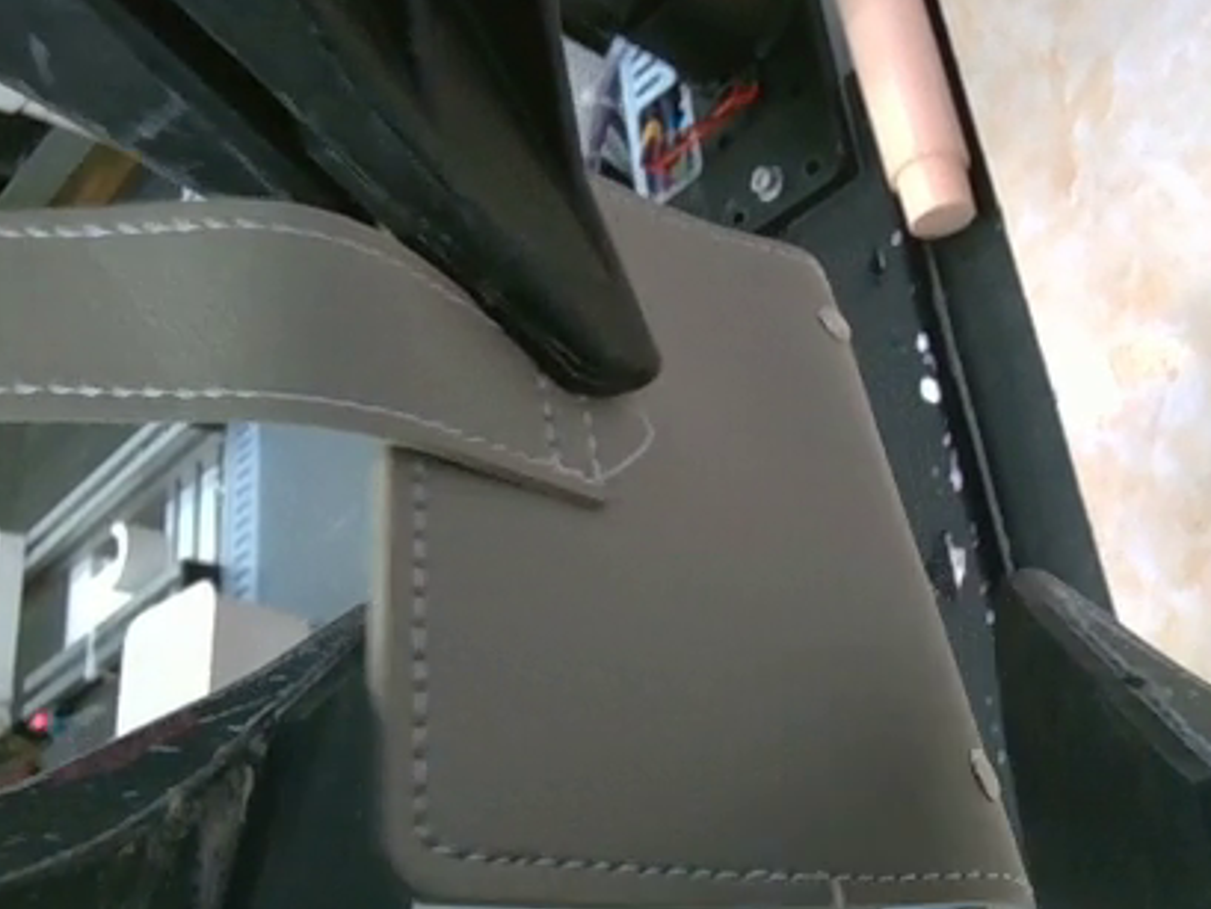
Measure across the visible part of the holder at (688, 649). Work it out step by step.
Real span ≈ 5.8 cm
Edges: (386, 854), (397, 244)
Apparent span = √((397 − 386)² + (854 − 244)²) = 610 px
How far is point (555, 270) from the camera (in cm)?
13.9
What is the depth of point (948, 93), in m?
0.481
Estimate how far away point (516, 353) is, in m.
0.138
